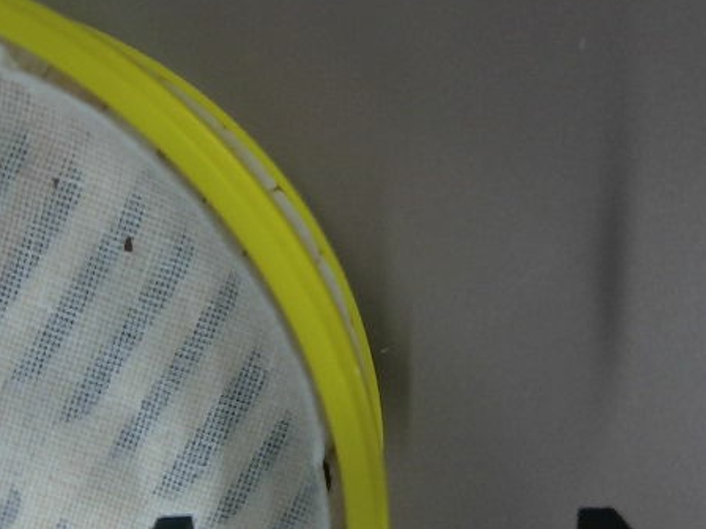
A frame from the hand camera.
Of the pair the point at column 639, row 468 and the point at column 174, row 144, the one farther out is the point at column 639, row 468.
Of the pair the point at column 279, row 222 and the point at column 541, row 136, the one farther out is the point at column 541, row 136.
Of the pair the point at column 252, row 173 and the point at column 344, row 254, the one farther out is the point at column 344, row 254.
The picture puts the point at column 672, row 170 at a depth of 17.5 cm.
